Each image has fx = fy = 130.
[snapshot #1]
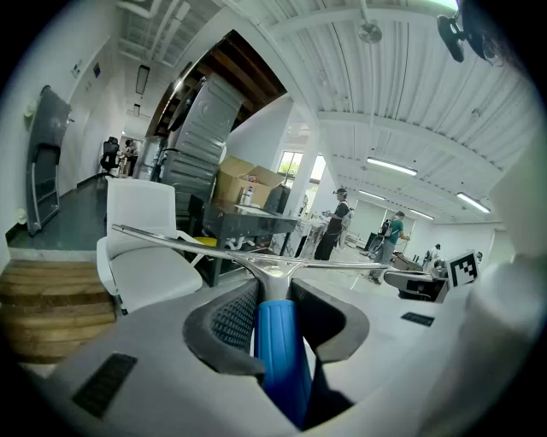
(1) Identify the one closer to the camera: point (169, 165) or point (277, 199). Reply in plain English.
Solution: Point (169, 165) is closest.
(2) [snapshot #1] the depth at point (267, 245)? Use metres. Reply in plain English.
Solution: It's about 2.16 m away.
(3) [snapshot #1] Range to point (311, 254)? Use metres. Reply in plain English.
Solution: 2.86 m from the camera.
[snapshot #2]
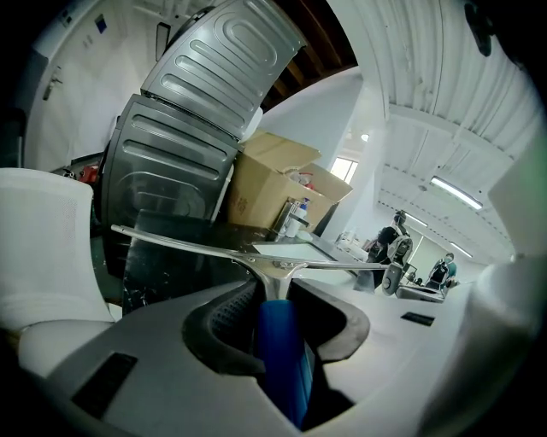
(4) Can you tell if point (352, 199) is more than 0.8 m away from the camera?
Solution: Yes.
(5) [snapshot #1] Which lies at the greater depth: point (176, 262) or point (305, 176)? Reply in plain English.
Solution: Point (305, 176) is further away.
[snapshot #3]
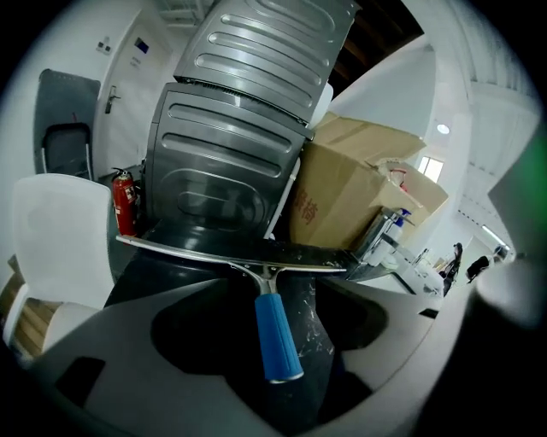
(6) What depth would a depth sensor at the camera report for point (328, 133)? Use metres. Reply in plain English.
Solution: Looks like 0.48 m.
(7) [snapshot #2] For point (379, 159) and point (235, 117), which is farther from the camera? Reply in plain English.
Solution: Point (379, 159) is further.
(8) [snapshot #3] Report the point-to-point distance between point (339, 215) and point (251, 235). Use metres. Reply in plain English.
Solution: Best guess: 0.39 m.
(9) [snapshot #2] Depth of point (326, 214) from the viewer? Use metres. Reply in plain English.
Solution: Point (326, 214) sits about 2.00 m away.
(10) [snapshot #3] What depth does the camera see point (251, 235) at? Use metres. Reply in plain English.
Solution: Depth: 0.60 m.
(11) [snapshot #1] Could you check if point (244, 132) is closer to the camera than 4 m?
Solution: Yes.
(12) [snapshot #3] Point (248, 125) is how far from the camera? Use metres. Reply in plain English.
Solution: I'd estimate 0.36 m.
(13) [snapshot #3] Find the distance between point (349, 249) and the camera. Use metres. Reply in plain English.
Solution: 0.38 m or so.
